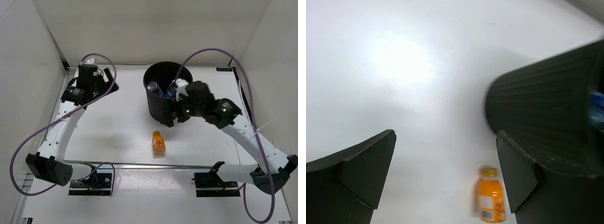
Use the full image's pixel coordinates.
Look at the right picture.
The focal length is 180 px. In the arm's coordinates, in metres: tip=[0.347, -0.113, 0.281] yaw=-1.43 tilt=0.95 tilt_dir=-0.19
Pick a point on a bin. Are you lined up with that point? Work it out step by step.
Bin: pixel (539, 112)
Where the gripper would land if it went straight down: (398, 121)
Offset right in the picture ≈ 0.172 m
Offset up in the picture ≈ 0.018 m
Picture right, in the arm's axes = (cos(yaw), sin(yaw)) = (cos(-1.43), sin(-1.43)) = (0.140, -0.990)
Picture up, in the arm's axes = (-sin(yaw), cos(yaw)) = (0.990, 0.140)
Move = offset right × picture right + offset up × picture up = 0.172 × (0.140, -0.990) + 0.018 × (0.990, 0.140) = (0.042, -0.168) m
Goal = tip + move = (0.347, -0.113) + (0.042, -0.168) = (0.389, -0.281) m
Distance to move = √(0.042² + (-0.168)²) = 0.173 m
Lined up (within 0.02 m)? 0.173 ≥ 0.02, so no
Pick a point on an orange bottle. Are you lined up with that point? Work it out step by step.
Orange bottle: pixel (491, 201)
Where the gripper would land if it went straight down: (398, 121)
Offset right in the picture ≈ 0.196 m
Offset up in the picture ≈ -0.185 m
Picture right, in the arm's axes = (cos(yaw), sin(yaw)) = (cos(-1.43), sin(-1.43)) = (0.140, -0.990)
Picture up, in the arm's axes = (-sin(yaw), cos(yaw)) = (0.990, 0.140)
Move = offset right × picture right + offset up × picture up = 0.196 × (0.140, -0.990) + (-0.185) × (0.990, 0.140) = (-0.156, -0.220) m
Goal = tip + move = (0.347, -0.113) + (-0.156, -0.220) = (0.191, -0.333) m
Distance to move = √((-0.156)² + (-0.220)²) = 0.270 m
Lined up (within 0.02 m)? 0.270 ≥ 0.02, so no
